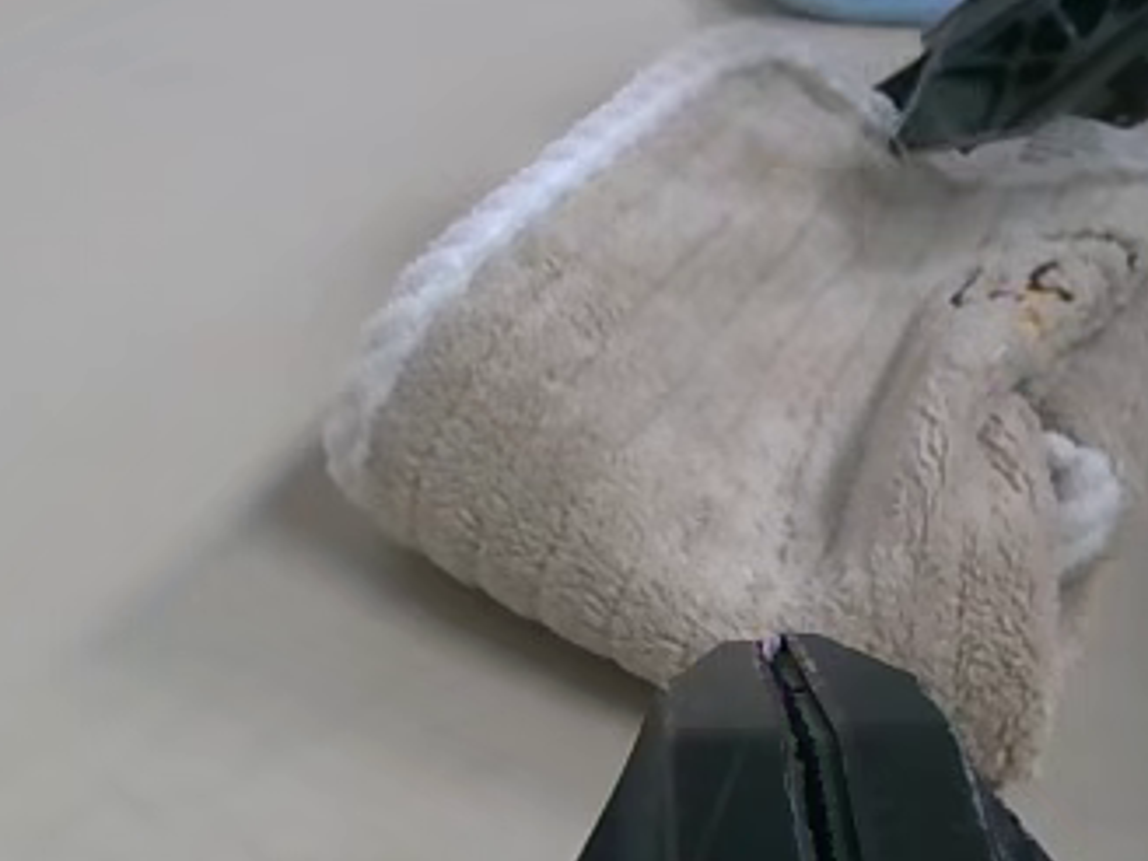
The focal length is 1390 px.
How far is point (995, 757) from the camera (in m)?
0.17
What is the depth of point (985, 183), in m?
0.26
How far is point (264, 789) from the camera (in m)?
0.17
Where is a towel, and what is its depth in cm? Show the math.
Location: (747, 369)
Opposite edges: (446, 238), (1130, 498)
Span in pixels = sqrt((1130 - 446)^2 + (498 - 238)^2) = 732 px
True span ≈ 10.8 cm
Distance = focal length * true span / span in pixels = 1390 * 10.8 / 732 = 20.5 cm
